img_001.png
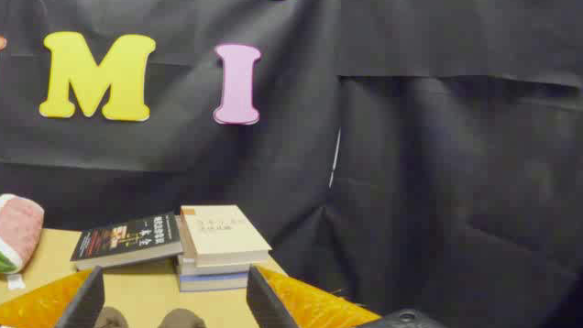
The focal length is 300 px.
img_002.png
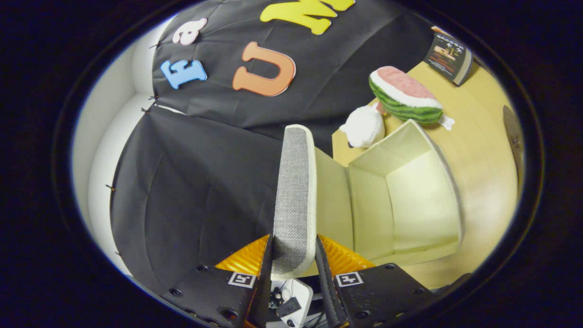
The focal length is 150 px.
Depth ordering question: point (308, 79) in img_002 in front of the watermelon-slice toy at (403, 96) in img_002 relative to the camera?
no
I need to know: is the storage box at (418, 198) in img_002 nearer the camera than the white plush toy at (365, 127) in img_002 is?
yes
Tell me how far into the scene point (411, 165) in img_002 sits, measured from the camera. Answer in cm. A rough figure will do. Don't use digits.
thirty-one centimetres
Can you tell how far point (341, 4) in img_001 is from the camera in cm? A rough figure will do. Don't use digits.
one hundred thirteen centimetres
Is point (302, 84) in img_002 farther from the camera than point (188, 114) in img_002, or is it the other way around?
point (188, 114) in img_002
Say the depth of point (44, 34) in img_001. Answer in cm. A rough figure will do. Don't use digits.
fifty-nine centimetres
